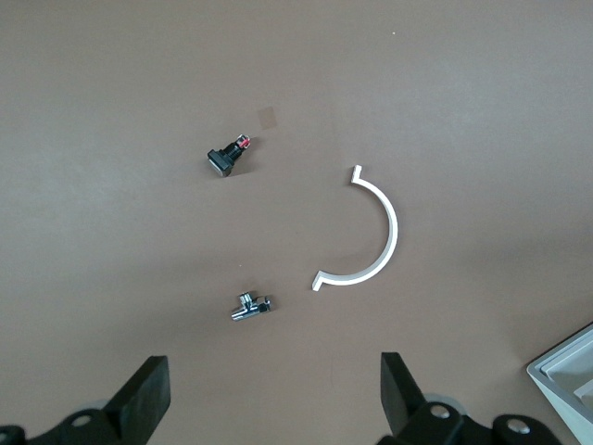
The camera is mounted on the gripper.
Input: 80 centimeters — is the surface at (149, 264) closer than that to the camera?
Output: yes
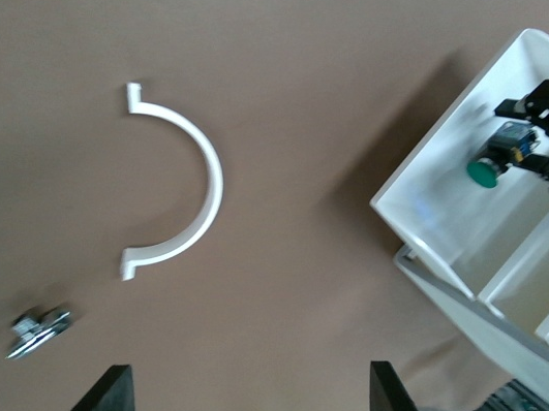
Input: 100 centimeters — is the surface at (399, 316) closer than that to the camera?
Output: yes
